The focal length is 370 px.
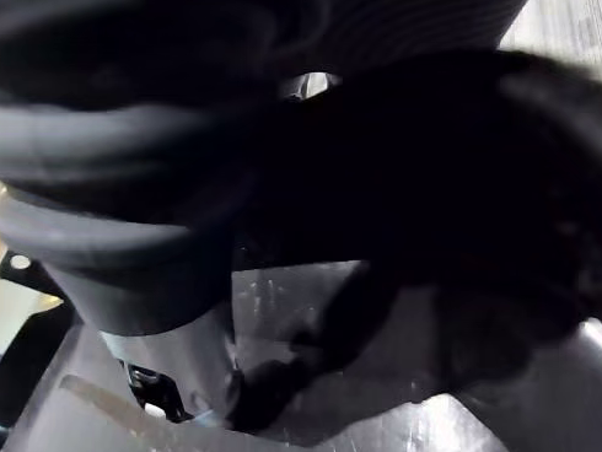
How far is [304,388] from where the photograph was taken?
0.309ft

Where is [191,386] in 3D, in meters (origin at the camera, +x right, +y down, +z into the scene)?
(-0.023, 0.033, 0.074)

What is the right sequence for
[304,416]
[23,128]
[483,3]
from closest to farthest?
[23,128] < [304,416] < [483,3]

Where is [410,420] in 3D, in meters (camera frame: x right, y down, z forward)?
(0.024, 0.042, 0.078)

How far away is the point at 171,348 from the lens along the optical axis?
0.065 metres

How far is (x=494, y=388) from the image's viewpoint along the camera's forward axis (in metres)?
0.074

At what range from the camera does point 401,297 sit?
0.297 feet

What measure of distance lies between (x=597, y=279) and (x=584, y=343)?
13 mm

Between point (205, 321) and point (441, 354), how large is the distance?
0.052 m

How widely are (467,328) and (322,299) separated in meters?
0.037

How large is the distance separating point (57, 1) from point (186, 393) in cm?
6.8

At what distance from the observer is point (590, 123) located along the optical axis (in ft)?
0.267

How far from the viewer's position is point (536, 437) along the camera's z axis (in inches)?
2.62

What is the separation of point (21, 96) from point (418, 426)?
0.087 m

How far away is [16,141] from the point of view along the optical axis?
4.2 cm

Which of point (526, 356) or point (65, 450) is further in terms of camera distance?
point (65, 450)

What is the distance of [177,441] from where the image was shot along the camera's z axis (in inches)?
4.23

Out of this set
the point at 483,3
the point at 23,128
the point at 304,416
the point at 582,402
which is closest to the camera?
the point at 23,128

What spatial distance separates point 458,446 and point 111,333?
0.229 ft

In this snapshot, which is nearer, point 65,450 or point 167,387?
point 167,387

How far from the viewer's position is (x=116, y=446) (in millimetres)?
119

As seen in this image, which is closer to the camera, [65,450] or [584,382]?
[584,382]

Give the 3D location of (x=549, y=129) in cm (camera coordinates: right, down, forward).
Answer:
(5.5, -2.1, 8.6)
